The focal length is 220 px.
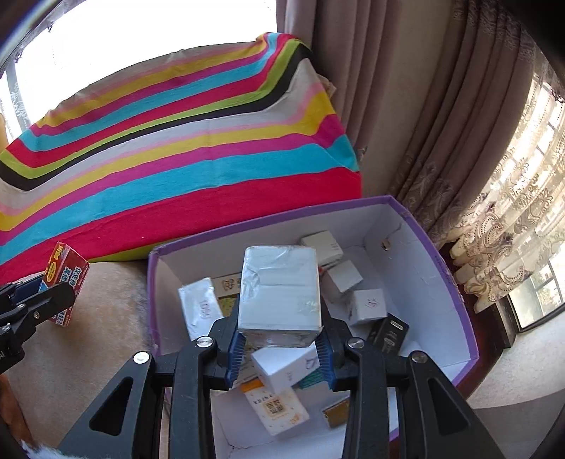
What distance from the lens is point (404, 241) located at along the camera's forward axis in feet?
0.842

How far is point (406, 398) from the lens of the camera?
5.3 centimetres

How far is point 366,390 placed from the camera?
2.00 inches

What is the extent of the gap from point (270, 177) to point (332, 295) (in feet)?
0.571

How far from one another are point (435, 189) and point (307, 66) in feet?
2.249

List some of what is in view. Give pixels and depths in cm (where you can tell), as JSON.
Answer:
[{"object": "lace curtain", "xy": [512, 212]}, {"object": "purple box", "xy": [421, 276], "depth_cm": 23.4}, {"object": "silver-grey foil-wrapped box", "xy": [279, 290], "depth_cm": 8.8}, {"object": "red box", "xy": [72, 266]}]

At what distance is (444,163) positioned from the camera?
59.0 cm

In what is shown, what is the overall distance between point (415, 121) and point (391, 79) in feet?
0.832

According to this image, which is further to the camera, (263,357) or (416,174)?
(416,174)

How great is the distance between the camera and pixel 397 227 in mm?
264

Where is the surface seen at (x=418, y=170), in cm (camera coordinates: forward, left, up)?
(71.0, -56.5, 30.0)

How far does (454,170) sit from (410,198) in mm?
256

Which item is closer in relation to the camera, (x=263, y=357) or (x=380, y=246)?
(x=263, y=357)

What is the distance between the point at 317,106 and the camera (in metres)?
0.303

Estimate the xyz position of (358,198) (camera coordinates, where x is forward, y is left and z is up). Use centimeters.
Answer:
(24.3, -9.5, 5.4)

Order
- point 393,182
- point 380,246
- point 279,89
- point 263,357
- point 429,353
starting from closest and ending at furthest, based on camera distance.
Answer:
point 263,357, point 429,353, point 380,246, point 279,89, point 393,182

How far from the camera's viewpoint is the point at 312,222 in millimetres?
249

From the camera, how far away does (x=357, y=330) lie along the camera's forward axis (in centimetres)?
26.6
